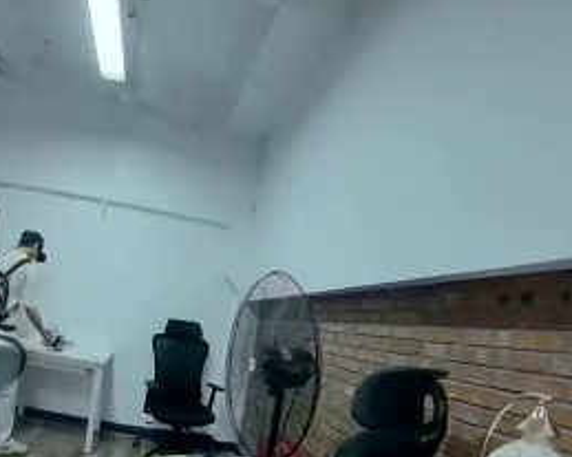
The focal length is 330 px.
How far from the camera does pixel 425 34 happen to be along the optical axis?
1.34m

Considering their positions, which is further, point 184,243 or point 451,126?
point 184,243

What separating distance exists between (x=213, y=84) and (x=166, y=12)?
2.758 feet

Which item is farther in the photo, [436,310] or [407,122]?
[407,122]

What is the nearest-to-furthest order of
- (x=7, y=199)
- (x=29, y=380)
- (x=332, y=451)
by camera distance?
1. (x=332, y=451)
2. (x=29, y=380)
3. (x=7, y=199)

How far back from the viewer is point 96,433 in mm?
2296

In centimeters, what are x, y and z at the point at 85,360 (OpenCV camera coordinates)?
(-155.8, 100.9, 217.8)

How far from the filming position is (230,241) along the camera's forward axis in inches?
127.54

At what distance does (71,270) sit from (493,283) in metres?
3.11

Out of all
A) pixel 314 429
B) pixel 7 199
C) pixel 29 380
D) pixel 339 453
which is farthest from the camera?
pixel 7 199

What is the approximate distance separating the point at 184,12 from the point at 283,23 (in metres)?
0.72

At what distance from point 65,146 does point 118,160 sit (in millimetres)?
574

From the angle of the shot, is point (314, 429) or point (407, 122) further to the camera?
point (314, 429)

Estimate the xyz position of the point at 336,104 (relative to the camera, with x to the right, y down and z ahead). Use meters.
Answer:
(0.316, -0.750, 2.069)

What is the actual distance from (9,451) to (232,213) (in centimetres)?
280.9

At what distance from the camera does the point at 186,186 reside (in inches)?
127.05

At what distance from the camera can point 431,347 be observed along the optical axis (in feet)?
3.74

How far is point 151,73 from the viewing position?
2835 millimetres

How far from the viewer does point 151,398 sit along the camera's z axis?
2.33 m

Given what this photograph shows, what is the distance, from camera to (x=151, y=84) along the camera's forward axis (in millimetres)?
2967

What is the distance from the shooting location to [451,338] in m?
1.07

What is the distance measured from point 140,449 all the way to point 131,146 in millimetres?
2866

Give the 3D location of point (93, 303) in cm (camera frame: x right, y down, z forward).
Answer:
(-173.6, 64.6, 267.3)
